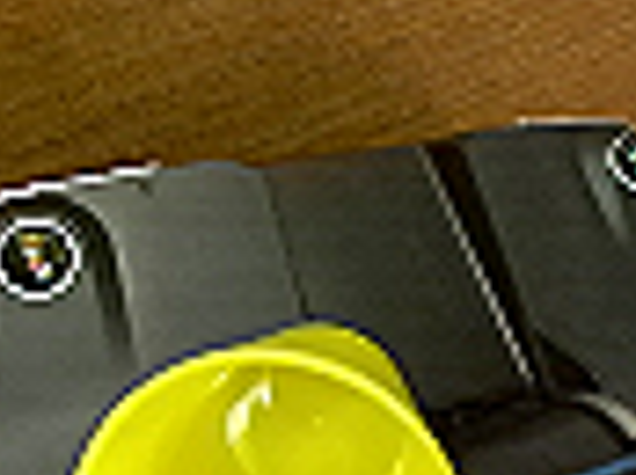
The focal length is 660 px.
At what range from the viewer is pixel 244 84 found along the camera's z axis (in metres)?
0.86

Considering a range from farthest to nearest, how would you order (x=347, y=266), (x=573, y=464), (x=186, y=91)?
(x=186, y=91) → (x=347, y=266) → (x=573, y=464)

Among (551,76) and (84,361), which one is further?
(551,76)

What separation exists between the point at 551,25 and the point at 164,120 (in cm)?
64.2

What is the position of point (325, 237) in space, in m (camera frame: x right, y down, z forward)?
(0.007, 0.000, 0.566)

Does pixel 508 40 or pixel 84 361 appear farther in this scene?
pixel 508 40

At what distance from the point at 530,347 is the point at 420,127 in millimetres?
463

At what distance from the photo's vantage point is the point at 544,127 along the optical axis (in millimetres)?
637

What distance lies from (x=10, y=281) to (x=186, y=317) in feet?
0.38

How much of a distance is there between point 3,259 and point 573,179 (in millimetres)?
490

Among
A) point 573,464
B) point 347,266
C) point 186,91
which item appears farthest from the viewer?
point 186,91

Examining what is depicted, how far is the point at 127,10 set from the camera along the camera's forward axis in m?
0.83

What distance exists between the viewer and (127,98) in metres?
0.80

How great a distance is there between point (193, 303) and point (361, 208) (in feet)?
0.62

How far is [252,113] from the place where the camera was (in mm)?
860

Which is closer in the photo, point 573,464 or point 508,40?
point 573,464

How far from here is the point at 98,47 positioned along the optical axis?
79.6 centimetres

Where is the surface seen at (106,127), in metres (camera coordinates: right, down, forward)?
(-0.250, -0.130, 0.791)

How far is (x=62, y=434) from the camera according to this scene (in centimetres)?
42.3

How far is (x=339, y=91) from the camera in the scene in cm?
90.7

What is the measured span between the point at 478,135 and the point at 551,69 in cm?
52.3

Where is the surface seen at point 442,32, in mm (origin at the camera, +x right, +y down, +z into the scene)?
(183, -301, 971)

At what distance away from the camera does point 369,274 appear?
56.3 cm
